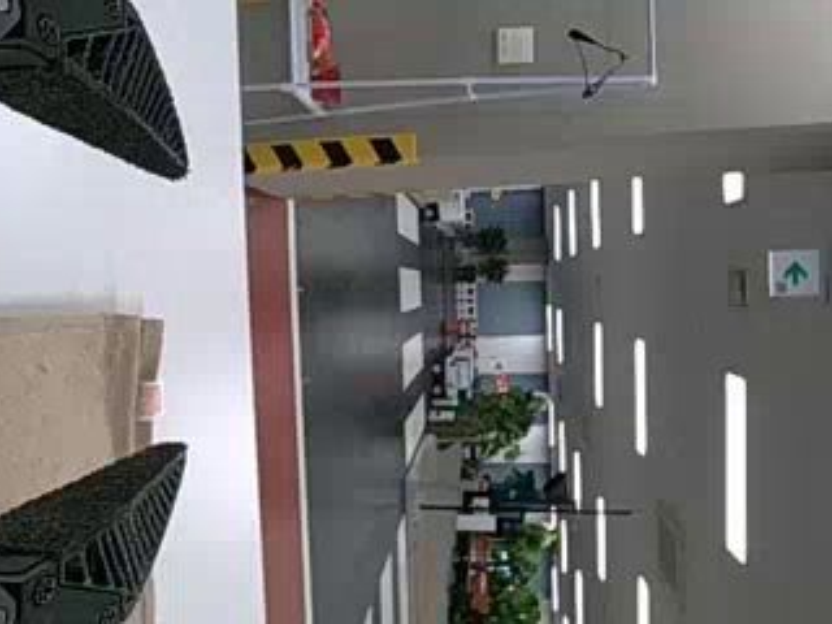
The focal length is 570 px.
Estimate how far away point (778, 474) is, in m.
3.256
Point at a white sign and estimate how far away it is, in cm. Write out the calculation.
Location: (794, 266)
Endpoints: (795, 250), (795, 295)
Apparent size = 295 − 250 = 45 px
Physical size ≈ 21.4 cm
Depth = focal length × physical size ÷ apparent size = 570 × 21.4 ÷ 45 = 271.1 cm
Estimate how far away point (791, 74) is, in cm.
182.4
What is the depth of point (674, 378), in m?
5.030
